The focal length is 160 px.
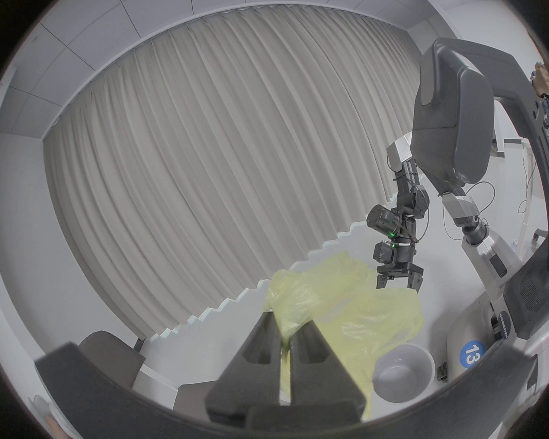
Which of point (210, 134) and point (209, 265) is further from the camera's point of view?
point (209, 265)

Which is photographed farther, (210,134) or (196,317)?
(196,317)

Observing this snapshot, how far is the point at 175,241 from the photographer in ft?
4.077

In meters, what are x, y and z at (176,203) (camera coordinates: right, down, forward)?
(-0.816, -0.137, 1.179)

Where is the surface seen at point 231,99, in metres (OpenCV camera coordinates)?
(-0.364, -0.984, 1.073)

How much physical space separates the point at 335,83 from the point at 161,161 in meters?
1.706

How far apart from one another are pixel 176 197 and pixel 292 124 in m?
1.147

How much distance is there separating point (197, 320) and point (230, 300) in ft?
1.418

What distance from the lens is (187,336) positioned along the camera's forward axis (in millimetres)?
1192

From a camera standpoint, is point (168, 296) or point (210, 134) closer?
point (210, 134)

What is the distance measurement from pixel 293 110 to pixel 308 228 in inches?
42.12

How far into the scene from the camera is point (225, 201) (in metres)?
1.248

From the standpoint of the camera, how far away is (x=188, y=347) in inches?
41.14

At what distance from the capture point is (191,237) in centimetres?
123.7

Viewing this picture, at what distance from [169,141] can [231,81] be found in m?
0.718

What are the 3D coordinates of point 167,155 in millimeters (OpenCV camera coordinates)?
(-874, -520, 1079)

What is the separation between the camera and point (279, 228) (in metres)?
1.425

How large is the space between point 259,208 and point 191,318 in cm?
139.5

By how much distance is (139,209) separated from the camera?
1.118 meters

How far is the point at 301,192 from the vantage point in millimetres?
1378

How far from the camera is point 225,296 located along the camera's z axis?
4.741 feet
